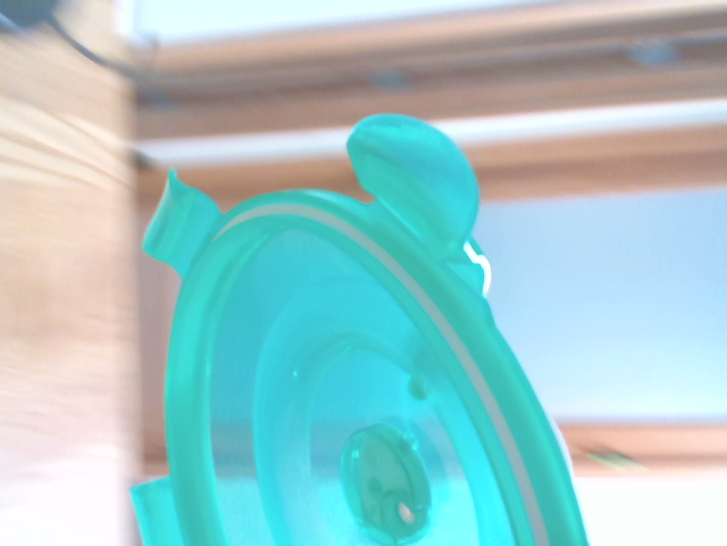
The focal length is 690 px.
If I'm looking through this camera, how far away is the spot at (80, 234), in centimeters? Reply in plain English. 54.8 centimeters from the camera.
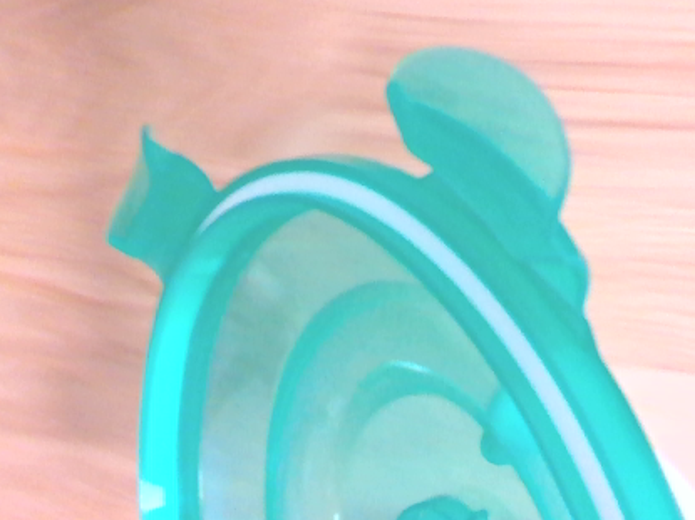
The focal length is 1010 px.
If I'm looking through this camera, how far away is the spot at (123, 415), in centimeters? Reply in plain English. 30.9 centimeters from the camera.
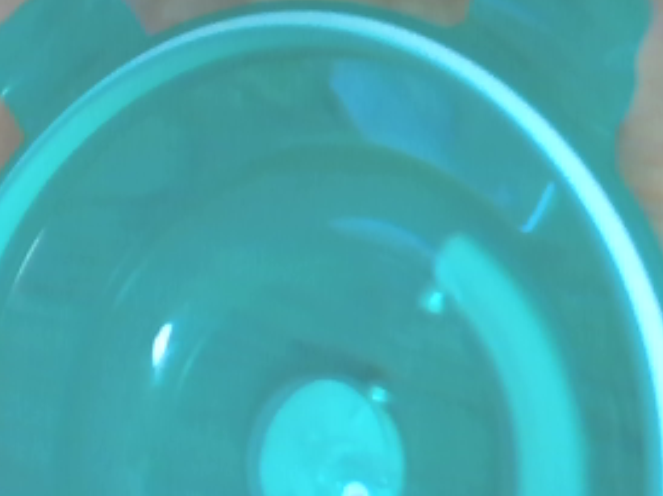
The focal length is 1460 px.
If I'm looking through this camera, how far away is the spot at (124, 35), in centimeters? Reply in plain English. 30.1 centimeters from the camera.
